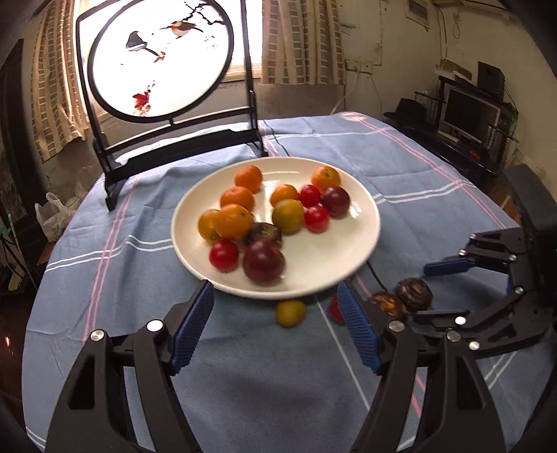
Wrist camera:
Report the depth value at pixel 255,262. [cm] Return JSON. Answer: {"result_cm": 18.3}
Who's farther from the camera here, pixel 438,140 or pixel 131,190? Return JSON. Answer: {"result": "pixel 438,140"}
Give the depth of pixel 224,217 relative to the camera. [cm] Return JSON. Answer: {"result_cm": 20.6}
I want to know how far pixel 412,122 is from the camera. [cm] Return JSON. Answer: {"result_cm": 94.7}
